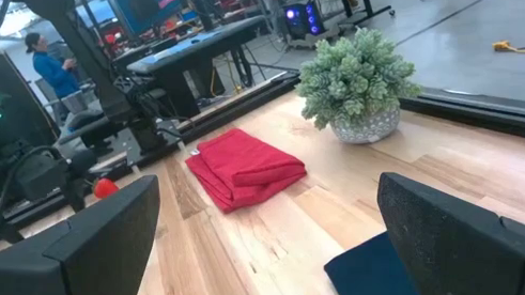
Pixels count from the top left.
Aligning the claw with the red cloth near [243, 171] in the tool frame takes 0.002 metres to the left and 0.166 metres down.
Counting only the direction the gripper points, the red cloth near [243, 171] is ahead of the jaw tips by 0.322 metres.
